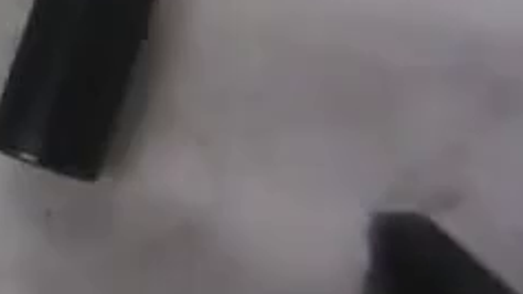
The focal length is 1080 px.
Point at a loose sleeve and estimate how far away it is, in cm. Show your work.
Location: (73, 58)
Endpoints: (21, 39), (130, 75)
Size in pixels = √((130 − 21)² + (75 − 39)²) = 115 px
Real size ≈ 1.8 cm
Distance = focal length × real size ÷ size in pixels = 1080 × 1.8 ÷ 115 = 16.9 cm
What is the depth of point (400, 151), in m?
0.176
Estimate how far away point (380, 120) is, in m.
0.177
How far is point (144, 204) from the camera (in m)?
0.174
